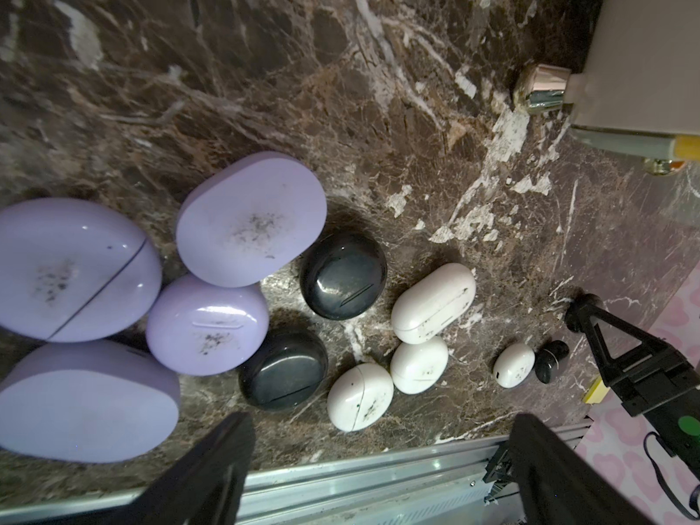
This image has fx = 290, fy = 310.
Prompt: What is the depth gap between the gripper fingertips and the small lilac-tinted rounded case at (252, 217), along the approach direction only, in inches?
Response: In the gripper's forward direction, the gap from the tips to the small lilac-tinted rounded case at (252, 217) measures 1.7 in.

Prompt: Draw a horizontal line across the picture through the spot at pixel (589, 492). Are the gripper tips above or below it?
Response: The gripper tips appear above the spot at pixel (589, 492) in the picture.

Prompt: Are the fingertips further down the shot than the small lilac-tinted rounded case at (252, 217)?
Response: Yes.

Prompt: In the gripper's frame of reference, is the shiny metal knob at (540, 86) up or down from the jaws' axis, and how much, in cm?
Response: The up/down move of the end effector in its own frame that lines it up with the shiny metal knob at (540, 86) is 9.6 cm up.

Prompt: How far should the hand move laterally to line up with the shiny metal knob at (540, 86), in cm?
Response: Measured sideways from the fingers, the position of the shiny metal knob at (540, 86) is 8.9 cm right.

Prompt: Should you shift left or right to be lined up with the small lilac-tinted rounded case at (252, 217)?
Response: With the gripper as reference, the small lilac-tinted rounded case at (252, 217) sits to the left.

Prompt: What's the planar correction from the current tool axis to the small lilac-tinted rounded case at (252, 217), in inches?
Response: The sideways and vertical offset from the gripper's axis to the small lilac-tinted rounded case at (252, 217) is 1.9 in left and 2.0 in up.

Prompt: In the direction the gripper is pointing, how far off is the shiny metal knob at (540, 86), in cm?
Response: The approach depth from the fingertips to the shiny metal knob at (540, 86) is about 12.5 cm.

